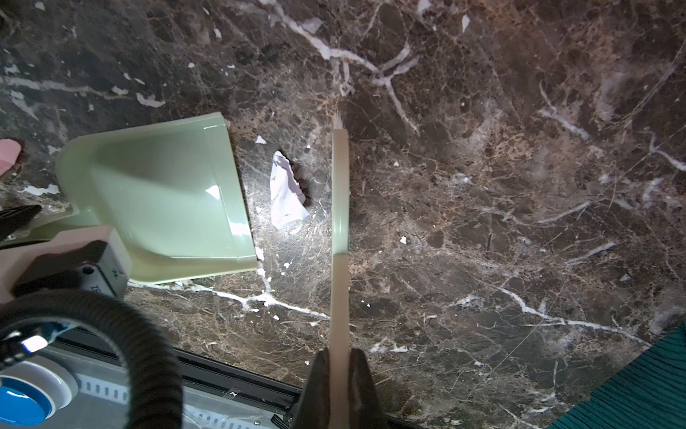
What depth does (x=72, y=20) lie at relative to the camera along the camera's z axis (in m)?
0.170

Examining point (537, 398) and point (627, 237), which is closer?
point (627, 237)

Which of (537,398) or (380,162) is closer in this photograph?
(380,162)

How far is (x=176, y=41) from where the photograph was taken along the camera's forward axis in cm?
17.6

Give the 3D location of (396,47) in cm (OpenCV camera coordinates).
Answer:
(3.7, -10.9, 17.9)

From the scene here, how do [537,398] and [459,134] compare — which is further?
[537,398]

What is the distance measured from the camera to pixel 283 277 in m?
0.251

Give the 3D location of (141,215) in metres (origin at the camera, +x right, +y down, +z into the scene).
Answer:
(-0.185, 0.001, 0.225)

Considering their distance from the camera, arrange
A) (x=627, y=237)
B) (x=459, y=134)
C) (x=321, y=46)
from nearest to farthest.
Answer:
1. (x=321, y=46)
2. (x=459, y=134)
3. (x=627, y=237)

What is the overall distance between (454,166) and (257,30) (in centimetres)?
17.5

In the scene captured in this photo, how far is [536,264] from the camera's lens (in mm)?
248

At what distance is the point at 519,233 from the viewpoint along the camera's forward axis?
0.234 m

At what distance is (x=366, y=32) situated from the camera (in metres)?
0.176

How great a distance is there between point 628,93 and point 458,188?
128mm

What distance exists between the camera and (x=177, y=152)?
204mm

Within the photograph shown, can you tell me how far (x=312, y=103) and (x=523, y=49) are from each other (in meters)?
0.152

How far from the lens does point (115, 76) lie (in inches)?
7.21

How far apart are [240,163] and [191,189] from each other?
0.169 ft

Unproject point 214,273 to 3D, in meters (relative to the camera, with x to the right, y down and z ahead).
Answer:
(-0.129, 0.055, 0.247)

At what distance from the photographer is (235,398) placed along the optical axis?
32.1 centimetres

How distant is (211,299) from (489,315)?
0.971ft

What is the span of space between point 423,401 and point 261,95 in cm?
37.7

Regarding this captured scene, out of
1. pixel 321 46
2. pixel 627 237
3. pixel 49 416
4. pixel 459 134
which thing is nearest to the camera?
pixel 321 46
